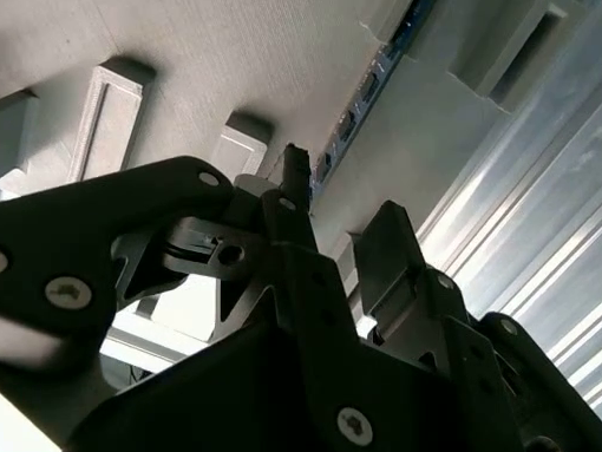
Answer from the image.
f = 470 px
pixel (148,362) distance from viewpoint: 26 cm
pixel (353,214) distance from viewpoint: 20 cm
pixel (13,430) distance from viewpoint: 6 cm
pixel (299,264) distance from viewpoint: 9 cm
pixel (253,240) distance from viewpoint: 11 cm
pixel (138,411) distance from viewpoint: 6 cm
